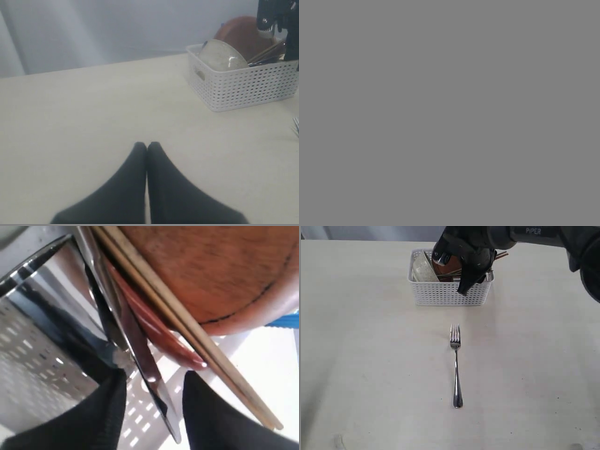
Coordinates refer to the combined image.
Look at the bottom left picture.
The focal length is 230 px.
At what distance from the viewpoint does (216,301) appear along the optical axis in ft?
0.377

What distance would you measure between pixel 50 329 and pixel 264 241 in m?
0.099

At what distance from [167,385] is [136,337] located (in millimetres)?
139

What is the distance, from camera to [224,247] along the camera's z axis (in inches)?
3.87

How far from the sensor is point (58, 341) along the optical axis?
112mm

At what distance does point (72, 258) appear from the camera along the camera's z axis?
0.108m

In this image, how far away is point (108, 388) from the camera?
0.093 metres

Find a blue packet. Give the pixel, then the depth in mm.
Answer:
[285,319], 131 mm

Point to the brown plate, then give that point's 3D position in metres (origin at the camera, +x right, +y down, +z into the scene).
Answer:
(215,267), at (0.030, -0.028, 0.105)

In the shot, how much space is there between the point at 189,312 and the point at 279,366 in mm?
345

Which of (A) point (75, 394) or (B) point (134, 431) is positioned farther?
(B) point (134, 431)

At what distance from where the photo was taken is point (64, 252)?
0.346 ft

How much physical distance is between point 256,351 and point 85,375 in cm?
29.0

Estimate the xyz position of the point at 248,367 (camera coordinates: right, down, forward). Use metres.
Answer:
(0.145, 0.056, 0.337)

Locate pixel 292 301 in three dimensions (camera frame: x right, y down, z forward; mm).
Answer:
(64, -12, 103)

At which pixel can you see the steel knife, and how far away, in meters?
(150, 374), 0.119 meters

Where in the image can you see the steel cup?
[42, 319]

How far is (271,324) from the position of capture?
0.136 meters

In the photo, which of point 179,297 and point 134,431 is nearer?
point 179,297

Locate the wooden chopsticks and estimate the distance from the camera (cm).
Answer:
[187, 334], 12.6 cm

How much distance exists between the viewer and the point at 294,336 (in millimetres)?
406

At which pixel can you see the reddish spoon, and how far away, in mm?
(156, 340), 126 mm

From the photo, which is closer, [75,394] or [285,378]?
[75,394]
